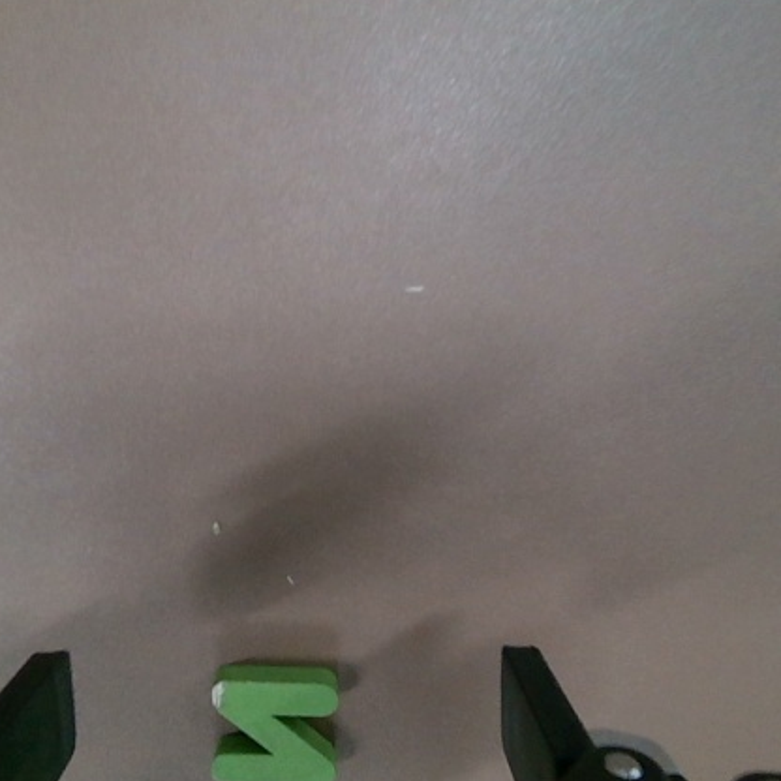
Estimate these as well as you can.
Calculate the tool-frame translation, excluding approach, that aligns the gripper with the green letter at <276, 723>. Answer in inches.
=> 0.1 in to the left, 0.9 in down.
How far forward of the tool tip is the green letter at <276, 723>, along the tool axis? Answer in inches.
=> 0.5 in.
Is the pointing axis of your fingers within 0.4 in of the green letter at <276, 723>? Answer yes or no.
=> No.
